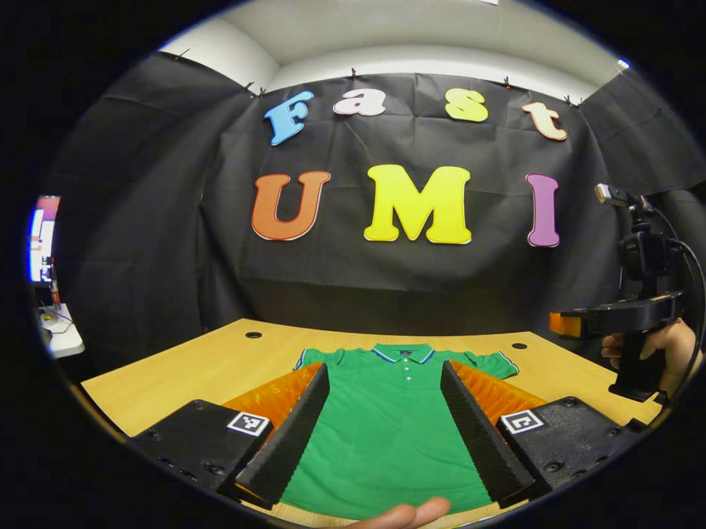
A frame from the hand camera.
Work out how far point (319, 214) is from the camera's viewpoint. In cm, please. Round it. Just the number.
Answer: 77
Work out how far the striped collar at (421, 355) is from the camera's viewpoint. In cm, please. Round it. Just the number.
Answer: 52
Work out how far point (485, 201) is from the camera's viewpoint. In cm, please. Round it. Just the number.
Answer: 65
